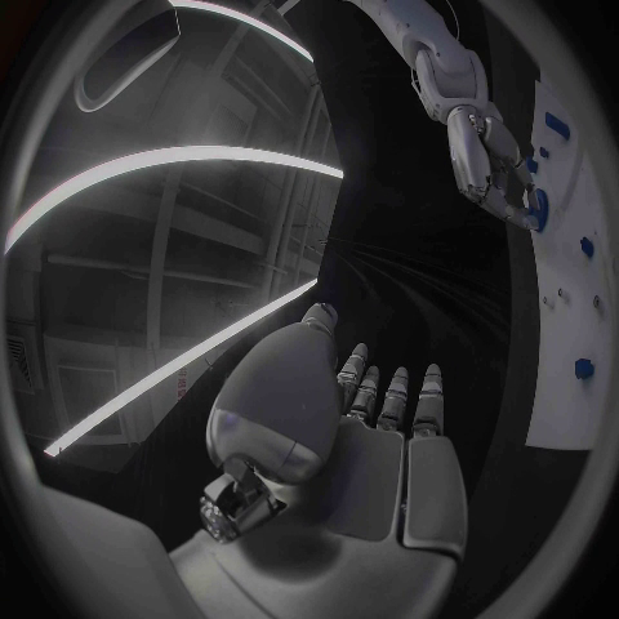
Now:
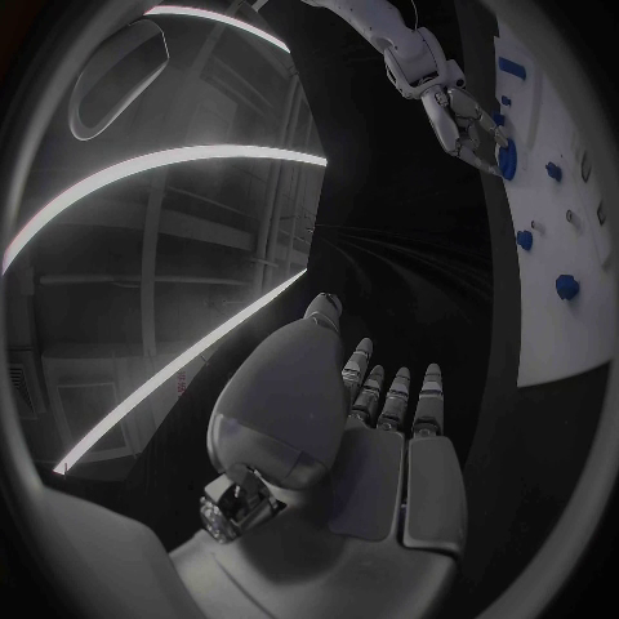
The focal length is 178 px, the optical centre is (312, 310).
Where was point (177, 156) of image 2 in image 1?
[194, 154]
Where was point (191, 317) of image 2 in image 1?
[197, 315]
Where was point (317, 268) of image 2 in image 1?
[328, 281]
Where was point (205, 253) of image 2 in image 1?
[216, 253]
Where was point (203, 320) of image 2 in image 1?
[208, 319]
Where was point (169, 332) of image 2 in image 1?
[174, 326]
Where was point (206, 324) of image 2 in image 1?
[212, 323]
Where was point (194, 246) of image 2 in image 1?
[204, 245]
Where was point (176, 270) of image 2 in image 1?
[185, 266]
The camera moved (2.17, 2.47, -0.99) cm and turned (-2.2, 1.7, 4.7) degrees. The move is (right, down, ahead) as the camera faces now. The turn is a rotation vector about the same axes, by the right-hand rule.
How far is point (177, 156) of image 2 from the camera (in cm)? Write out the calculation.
Match in image 1: (194, 154)
Lens distortion: too large to triangulate
Depth by eye ≈ 85.7 cm
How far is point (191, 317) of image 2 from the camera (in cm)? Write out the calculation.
Match in image 1: (197, 315)
Lens distortion: too large to triangulate
Depth by eye ≈ 211.2 cm
